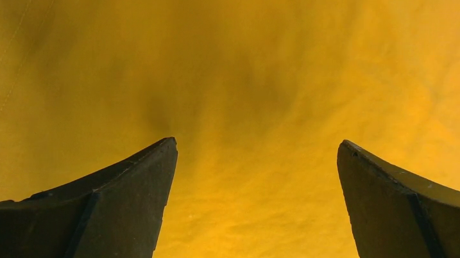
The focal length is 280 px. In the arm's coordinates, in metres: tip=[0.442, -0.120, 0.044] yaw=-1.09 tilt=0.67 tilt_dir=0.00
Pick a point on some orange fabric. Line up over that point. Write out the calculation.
Orange fabric: at (264, 58)
Where the gripper would land: (239, 130)
Offset right in the picture ≈ 0.016 m
Offset up in the picture ≈ 0.044 m
Picture right, in the arm's axes = (cos(yaw), sin(yaw)) = (cos(-1.09), sin(-1.09)) = (0.462, -0.887)
Picture up, in the arm's axes = (-sin(yaw), cos(yaw)) = (0.887, 0.462)
Move = offset right * picture right + offset up * picture up = 0.016 * (0.462, -0.887) + 0.044 * (0.887, 0.462) = (0.046, 0.006) m
Goal = tip + move = (0.442, -0.120) + (0.046, 0.006) = (0.488, -0.114) m
Distance to move = sqrt(0.046^2 + 0.006^2) = 0.046 m
Lined up before the move (within 0.02 m)? 0.046 >= 0.02, so no
